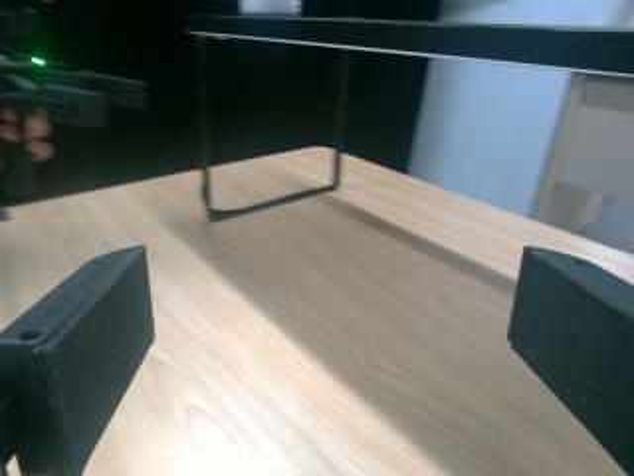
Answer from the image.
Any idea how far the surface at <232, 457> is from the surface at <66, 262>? 34.5 centimetres
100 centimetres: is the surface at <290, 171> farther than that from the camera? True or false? false
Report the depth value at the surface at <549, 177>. The surface at <549, 177> sits about 173.1 centimetres away.
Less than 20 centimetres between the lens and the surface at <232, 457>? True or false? false
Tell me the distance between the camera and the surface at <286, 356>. Approximately 38.2 centimetres.
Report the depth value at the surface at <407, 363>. About 38.4 centimetres from the camera.
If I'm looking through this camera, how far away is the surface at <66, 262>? Around 50.2 centimetres.
